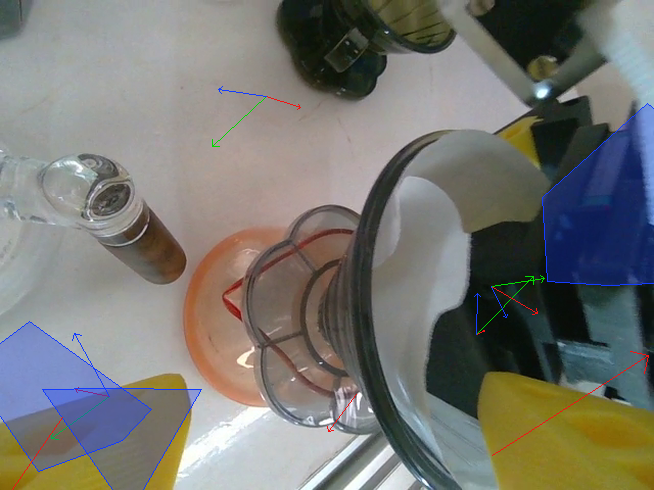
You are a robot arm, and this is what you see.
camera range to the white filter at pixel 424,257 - 0.113 m
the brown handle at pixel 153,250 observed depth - 0.149 m
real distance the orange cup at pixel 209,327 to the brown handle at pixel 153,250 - 0.088 m
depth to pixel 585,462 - 0.057 m
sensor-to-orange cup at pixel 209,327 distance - 0.225 m
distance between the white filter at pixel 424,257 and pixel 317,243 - 0.065 m
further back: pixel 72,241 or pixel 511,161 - Pixel 72,241
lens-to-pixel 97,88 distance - 0.214 m
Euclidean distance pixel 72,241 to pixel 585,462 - 0.218 m
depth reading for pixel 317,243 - 0.170 m
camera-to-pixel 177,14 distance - 0.246 m
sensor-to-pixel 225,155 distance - 0.251 m
